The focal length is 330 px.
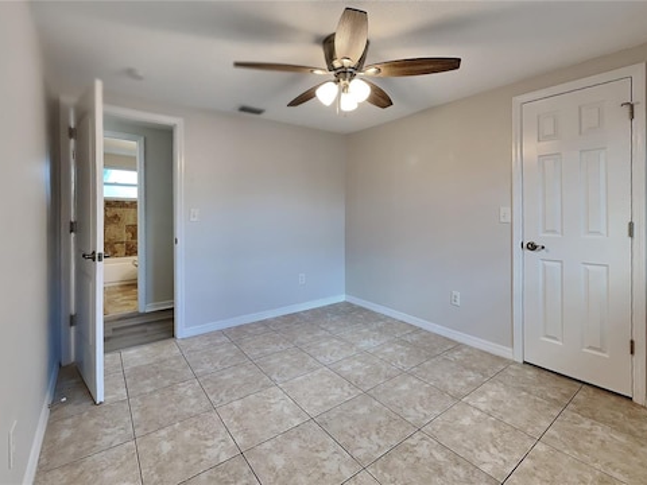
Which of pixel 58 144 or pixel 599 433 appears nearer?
pixel 599 433

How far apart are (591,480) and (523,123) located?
7.13 feet

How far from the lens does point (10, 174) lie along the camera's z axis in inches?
47.0

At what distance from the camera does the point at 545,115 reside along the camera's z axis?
232cm

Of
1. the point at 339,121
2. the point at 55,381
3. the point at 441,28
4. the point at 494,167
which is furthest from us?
the point at 339,121

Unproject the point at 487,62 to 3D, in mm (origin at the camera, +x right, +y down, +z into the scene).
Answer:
(1067, -1173, 2161)

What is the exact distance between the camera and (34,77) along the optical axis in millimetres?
1651

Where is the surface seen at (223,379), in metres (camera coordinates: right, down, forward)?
(-0.70, 0.95, 2.27)

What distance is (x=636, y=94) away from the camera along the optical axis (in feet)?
6.40

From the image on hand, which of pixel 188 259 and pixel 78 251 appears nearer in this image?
pixel 78 251

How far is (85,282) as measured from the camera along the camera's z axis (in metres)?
2.22

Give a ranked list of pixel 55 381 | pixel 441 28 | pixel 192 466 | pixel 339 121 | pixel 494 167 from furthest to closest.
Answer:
pixel 339 121, pixel 494 167, pixel 55 381, pixel 441 28, pixel 192 466

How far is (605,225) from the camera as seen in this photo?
2085 millimetres

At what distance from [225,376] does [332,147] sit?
279 cm

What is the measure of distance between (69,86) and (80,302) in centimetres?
159

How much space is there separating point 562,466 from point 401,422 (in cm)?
73

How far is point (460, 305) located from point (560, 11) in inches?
84.0

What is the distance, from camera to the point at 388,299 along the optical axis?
362 centimetres

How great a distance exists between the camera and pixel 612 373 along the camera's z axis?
210 centimetres

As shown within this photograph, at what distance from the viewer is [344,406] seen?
196 centimetres

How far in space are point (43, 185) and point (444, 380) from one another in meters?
2.82

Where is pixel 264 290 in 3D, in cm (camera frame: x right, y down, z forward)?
(-63, 52, 354)
